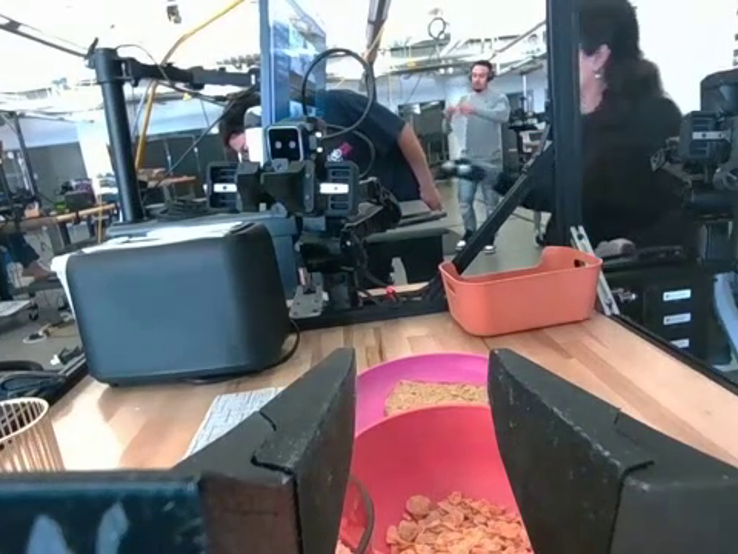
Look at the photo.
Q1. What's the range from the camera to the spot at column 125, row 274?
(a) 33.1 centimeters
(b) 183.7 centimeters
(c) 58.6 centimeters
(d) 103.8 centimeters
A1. c

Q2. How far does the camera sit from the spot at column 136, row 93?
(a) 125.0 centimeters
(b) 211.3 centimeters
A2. a

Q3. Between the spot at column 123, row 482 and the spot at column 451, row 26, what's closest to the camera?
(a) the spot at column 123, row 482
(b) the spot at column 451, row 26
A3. a

